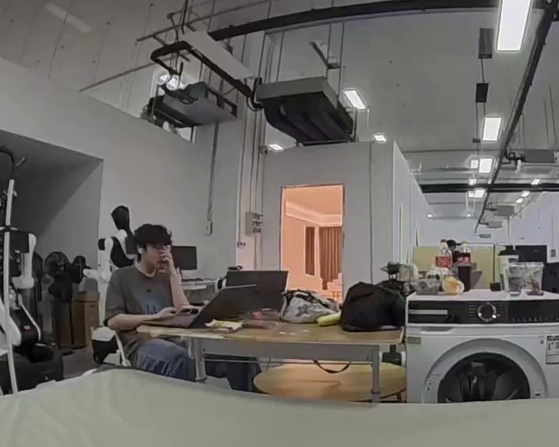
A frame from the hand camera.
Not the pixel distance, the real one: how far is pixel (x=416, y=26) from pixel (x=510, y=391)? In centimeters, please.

Approximately 660.5 centimeters

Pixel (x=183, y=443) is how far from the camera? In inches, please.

Approximately 31.4 inches

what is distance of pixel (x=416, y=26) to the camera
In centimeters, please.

Approximately 619.3 centimeters

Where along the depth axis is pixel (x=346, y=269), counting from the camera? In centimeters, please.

Approximately 642.6 centimeters

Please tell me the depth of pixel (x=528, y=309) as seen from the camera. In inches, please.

Approximately 46.2 inches

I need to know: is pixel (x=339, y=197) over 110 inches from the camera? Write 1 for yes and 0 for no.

1

